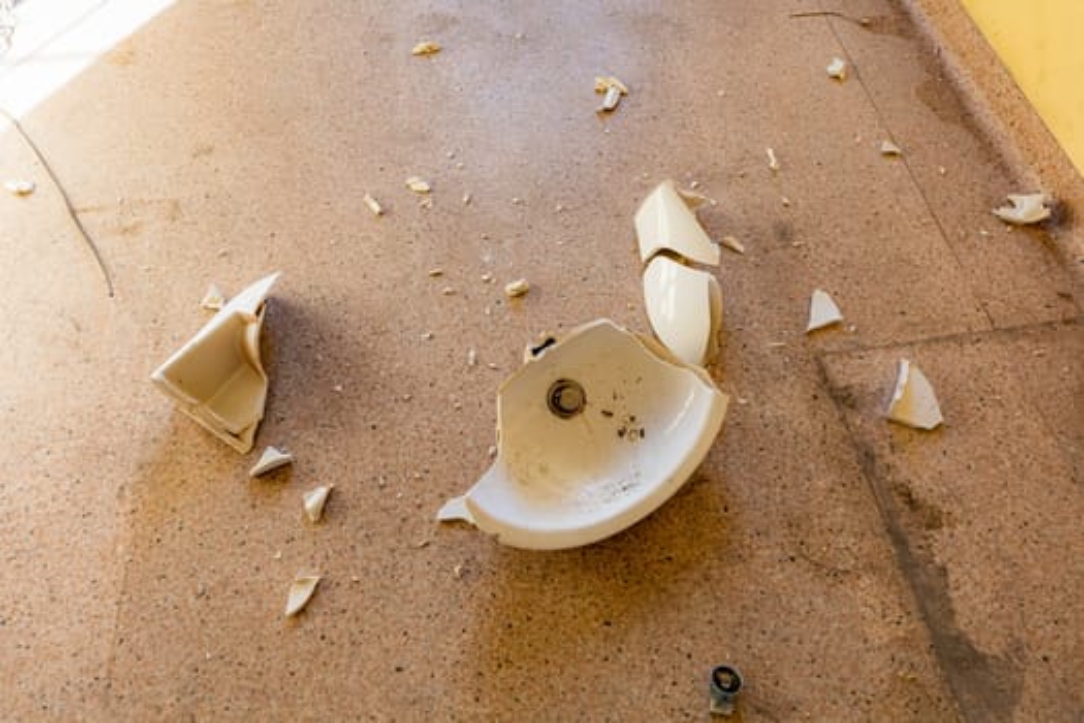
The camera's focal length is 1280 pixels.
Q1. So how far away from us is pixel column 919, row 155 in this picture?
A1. 2166 mm

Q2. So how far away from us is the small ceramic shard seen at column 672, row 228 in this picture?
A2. 1962 mm

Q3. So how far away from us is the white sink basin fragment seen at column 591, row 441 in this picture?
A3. 1704 mm

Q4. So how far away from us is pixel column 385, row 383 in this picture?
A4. 1886 mm

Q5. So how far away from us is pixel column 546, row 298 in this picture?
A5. 1975 mm

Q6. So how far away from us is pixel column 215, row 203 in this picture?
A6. 2132 mm

